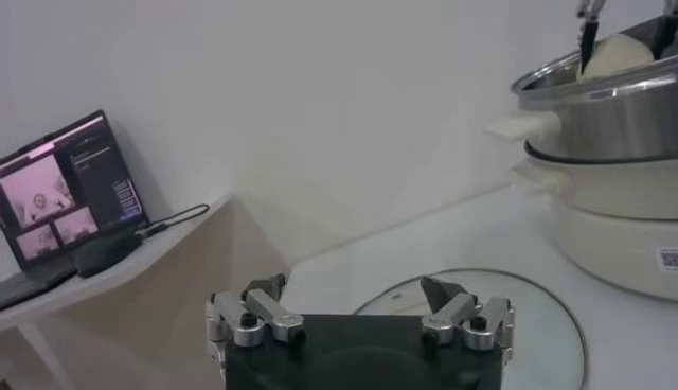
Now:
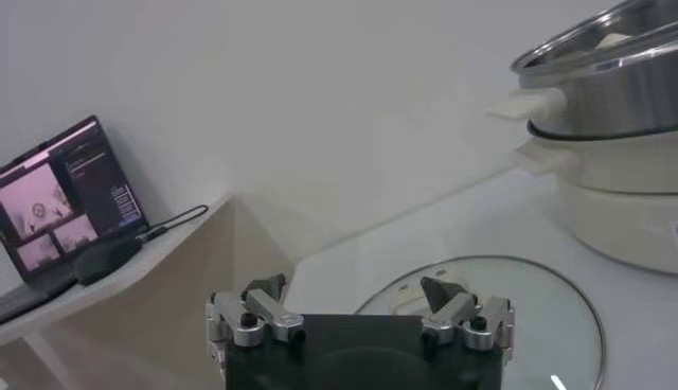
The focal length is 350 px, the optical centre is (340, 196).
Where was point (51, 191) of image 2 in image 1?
[53, 182]
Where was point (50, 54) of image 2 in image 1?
[62, 48]
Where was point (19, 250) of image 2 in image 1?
[18, 239]
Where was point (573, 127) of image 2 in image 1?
[568, 150]
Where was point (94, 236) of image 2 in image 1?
[94, 229]
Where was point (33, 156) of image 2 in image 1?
[38, 147]
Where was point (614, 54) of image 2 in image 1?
[608, 84]
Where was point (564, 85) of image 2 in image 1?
[559, 109]
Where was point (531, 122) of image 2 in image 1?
[528, 142]
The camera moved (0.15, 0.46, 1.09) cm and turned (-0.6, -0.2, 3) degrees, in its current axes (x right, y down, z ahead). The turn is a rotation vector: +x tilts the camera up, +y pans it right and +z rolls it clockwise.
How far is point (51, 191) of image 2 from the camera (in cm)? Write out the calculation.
Same point in image 1: (53, 182)
Lens distortion: small
With the camera's turn undone = (53, 182) rotated by (0.6, 0.2, -3) degrees = (55, 193)
Shift in x = 55 - 51 = 4 px, too small to triangulate
Depth ~ 75.9 cm
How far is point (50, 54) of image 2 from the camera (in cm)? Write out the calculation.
Same point in image 1: (62, 48)
Lens distortion: small
With the camera's turn undone = (62, 48) rotated by (0.6, 0.2, -3) degrees = (55, 59)
Shift in x = 55 - 50 = 5 px, too small to triangulate
Depth ~ 69.3 cm
